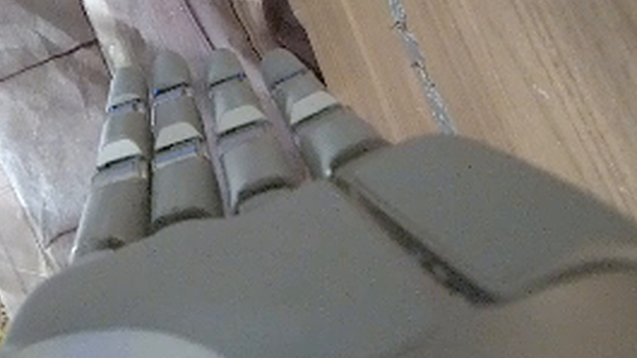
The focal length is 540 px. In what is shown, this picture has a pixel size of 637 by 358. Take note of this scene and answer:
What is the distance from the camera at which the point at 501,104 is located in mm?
286

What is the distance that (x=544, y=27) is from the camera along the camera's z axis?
9.19 inches

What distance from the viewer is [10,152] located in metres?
0.506

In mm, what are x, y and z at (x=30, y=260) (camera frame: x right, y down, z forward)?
(-304, 87, 536)

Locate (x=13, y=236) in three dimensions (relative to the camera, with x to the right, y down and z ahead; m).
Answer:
(-0.319, 0.064, 0.524)

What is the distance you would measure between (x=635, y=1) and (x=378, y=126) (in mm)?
286

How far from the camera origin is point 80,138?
532mm

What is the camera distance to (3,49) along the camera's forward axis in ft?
1.711

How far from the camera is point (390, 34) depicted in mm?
377

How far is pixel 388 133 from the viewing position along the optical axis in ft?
1.498

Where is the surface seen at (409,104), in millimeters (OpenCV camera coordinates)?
(56, -47, 394)

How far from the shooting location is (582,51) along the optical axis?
0.721 feet

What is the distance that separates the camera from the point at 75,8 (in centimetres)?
56.5
